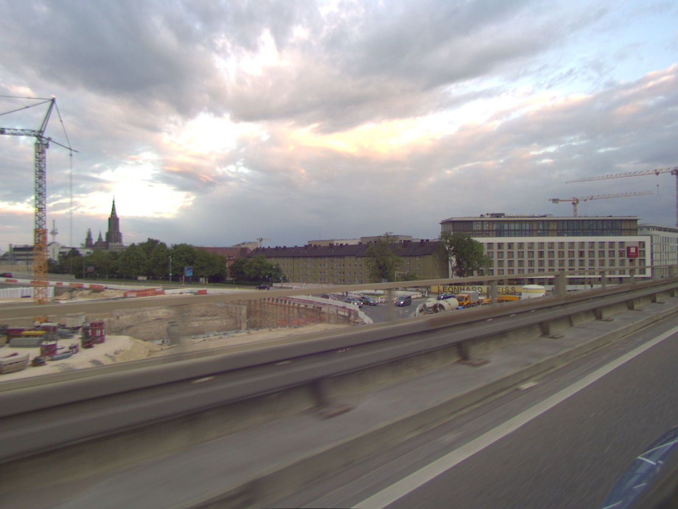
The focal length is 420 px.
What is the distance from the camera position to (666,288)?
40.5 feet

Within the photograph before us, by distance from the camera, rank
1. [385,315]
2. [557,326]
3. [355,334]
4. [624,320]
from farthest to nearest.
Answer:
[385,315] > [355,334] > [624,320] > [557,326]

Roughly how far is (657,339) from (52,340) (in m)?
53.8

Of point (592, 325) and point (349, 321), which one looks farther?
point (349, 321)

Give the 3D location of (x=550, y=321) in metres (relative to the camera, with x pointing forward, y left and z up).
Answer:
(7.01, -3.39, -1.04)

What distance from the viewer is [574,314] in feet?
26.4

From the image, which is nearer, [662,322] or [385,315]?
[662,322]

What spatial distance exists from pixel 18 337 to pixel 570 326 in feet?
181

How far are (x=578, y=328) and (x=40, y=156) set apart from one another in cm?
7390

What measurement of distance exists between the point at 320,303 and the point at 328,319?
3530 mm

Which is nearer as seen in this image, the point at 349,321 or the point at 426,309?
the point at 349,321

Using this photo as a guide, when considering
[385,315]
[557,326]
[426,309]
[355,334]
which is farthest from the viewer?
[426,309]

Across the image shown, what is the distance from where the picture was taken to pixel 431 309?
77.6 meters

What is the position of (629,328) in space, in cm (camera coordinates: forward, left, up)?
(800, -526, -129)

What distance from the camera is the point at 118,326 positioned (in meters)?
76.5

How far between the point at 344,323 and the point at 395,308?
1539 cm

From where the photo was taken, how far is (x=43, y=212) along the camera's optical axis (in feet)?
200

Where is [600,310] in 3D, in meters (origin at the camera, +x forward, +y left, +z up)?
(8.88, -5.27, -1.09)

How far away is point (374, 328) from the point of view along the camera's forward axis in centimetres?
5450

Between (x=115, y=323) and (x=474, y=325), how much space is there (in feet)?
208

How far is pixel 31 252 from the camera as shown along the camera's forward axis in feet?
198

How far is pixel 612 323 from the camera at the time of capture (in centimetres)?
815

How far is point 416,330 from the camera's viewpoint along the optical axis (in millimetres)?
56829
